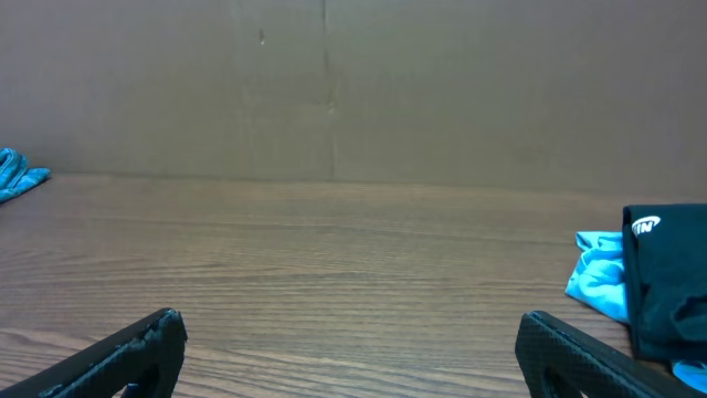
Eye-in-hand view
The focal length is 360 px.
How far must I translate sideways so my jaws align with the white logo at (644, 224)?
Right: 290 mm
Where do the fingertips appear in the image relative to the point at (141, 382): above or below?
Above
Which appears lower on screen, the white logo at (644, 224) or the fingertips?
The fingertips
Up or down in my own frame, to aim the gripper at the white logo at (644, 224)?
Down
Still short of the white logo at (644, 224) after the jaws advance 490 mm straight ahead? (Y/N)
N
